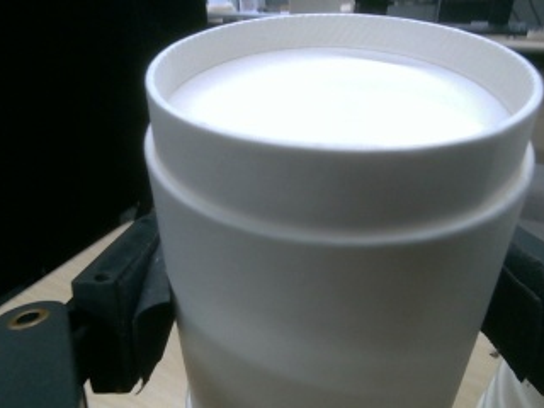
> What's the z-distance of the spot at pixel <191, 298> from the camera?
About 6.4 cm
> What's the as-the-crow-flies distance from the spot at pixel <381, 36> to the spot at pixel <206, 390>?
About 8.6 cm
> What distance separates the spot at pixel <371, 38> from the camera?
About 8.5 cm
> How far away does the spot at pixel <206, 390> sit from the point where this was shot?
About 7.5 cm
